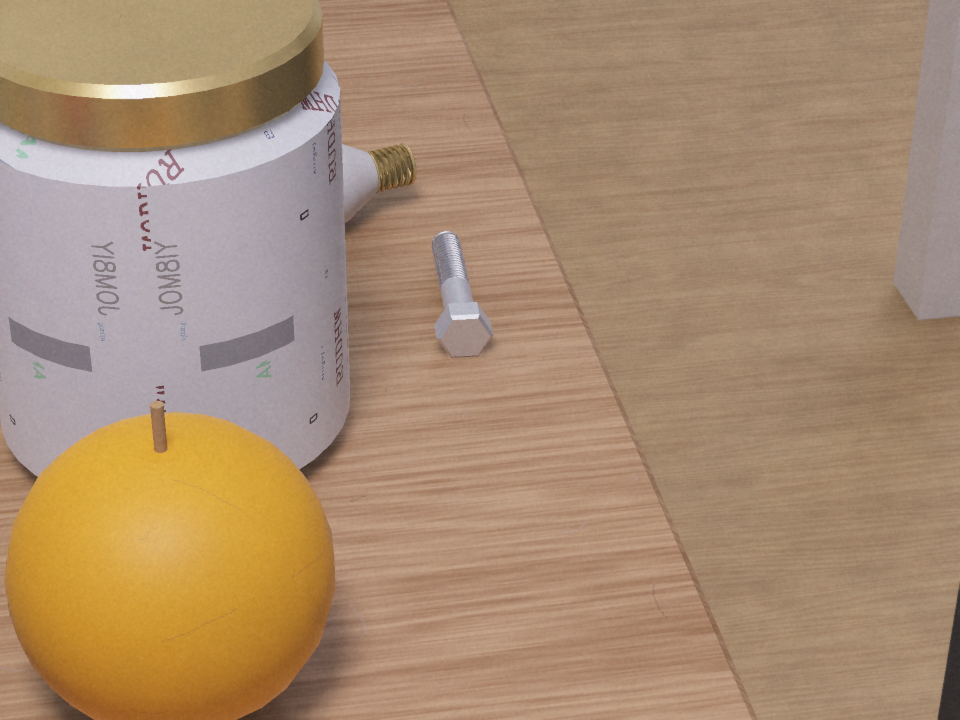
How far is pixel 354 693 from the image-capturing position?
0.437m

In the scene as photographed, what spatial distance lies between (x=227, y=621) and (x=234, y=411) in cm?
8.5

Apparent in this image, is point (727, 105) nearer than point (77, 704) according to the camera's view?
No

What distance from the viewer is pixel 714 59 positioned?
2801mm

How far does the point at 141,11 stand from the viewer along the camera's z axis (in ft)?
1.505

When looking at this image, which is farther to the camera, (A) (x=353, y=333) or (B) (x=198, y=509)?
(A) (x=353, y=333)

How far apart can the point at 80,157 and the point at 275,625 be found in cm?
10.7

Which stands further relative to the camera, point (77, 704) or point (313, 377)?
point (313, 377)

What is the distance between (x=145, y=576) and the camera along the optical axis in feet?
1.282

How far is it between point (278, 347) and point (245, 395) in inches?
0.50

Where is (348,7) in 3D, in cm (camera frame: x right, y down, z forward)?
(-4.4, -11.8, 72.2)

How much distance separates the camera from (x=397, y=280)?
1.880 ft

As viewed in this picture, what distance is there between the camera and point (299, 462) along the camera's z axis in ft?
1.608

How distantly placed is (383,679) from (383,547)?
44 mm

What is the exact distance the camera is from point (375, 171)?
1.939ft

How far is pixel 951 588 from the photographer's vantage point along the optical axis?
1893 millimetres

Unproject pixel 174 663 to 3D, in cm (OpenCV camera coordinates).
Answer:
(-5.6, 5.5, 39.4)
